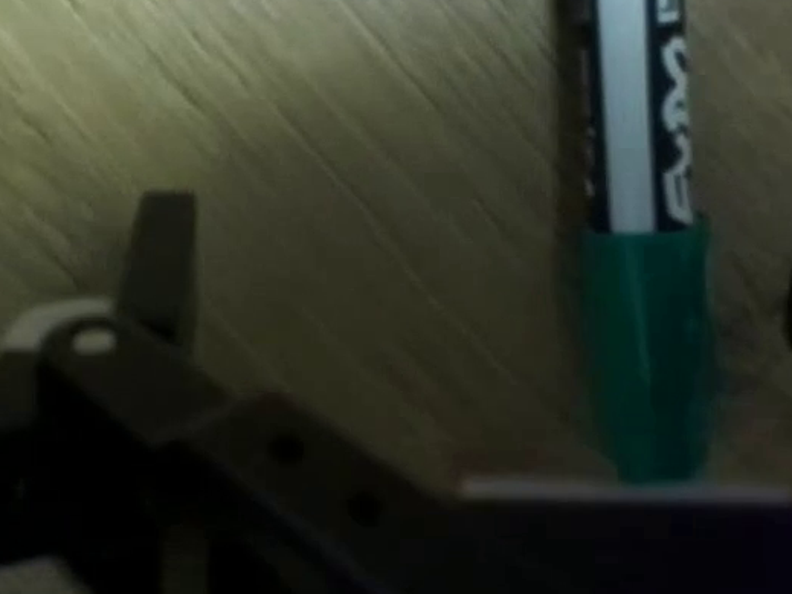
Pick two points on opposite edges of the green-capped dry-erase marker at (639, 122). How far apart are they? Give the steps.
Actual span ≈ 1.8 cm
Opposite edges: (581, 127), (690, 119)
Span in pixels = √((690 - 581)² + (127 - 119)²) = 109 px
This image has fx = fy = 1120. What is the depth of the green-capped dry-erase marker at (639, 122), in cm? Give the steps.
Depth = focal length × actual span / span in pixels = 1120 × 1.8 / 109 = 18.5 cm
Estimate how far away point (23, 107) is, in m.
0.21
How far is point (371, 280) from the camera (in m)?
0.21
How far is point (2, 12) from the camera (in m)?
0.21
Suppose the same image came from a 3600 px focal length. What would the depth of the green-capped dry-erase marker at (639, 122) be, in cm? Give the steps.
Depth = focal length × actual span / span in pixels = 3600 × 1.8 / 109 = 59.4 cm
